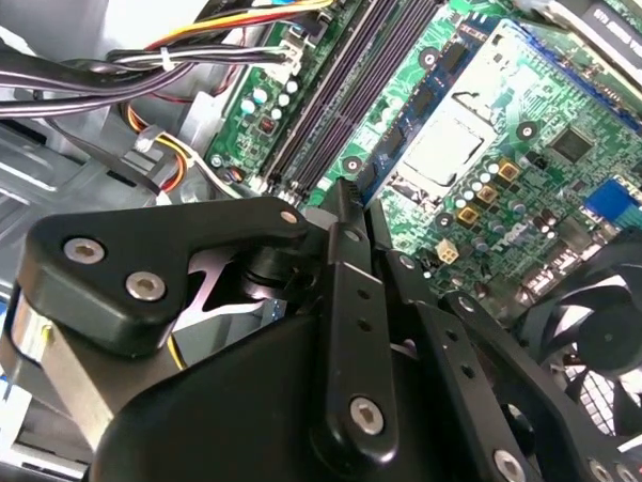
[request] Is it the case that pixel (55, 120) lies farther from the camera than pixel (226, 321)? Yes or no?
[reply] No.
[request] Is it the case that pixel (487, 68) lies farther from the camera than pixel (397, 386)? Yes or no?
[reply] Yes.
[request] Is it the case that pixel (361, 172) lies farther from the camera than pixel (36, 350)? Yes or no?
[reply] Yes.
